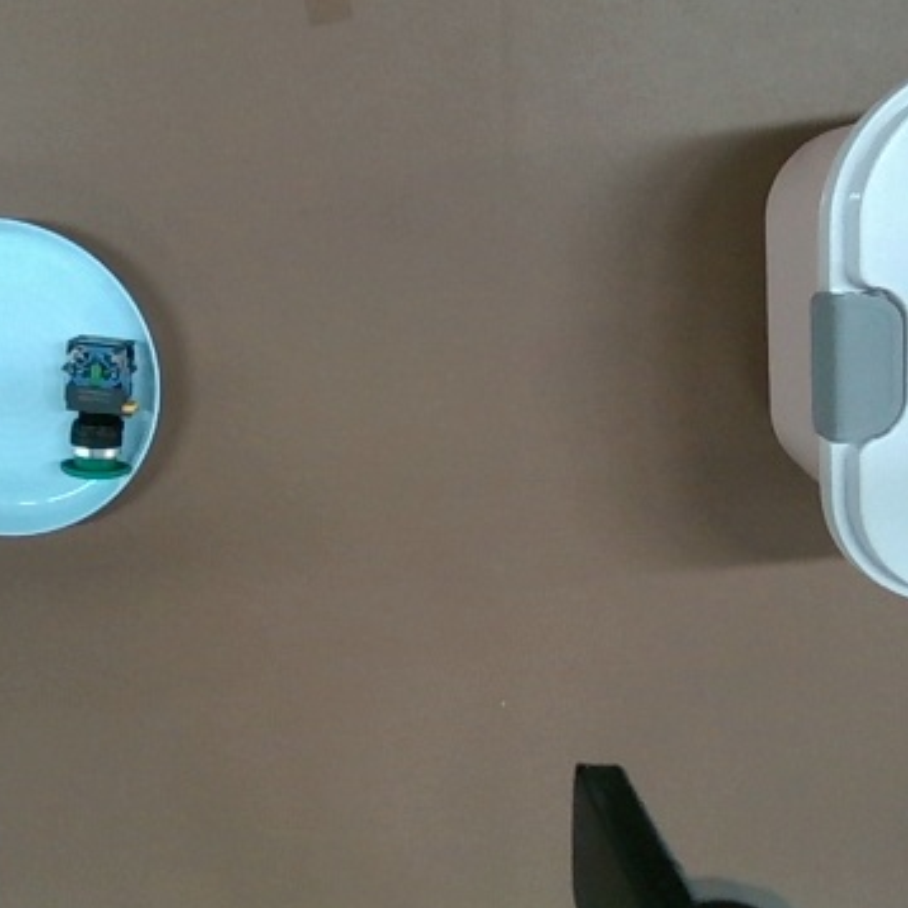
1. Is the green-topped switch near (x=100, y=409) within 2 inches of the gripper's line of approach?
Nope.
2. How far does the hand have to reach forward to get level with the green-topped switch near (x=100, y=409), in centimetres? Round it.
39
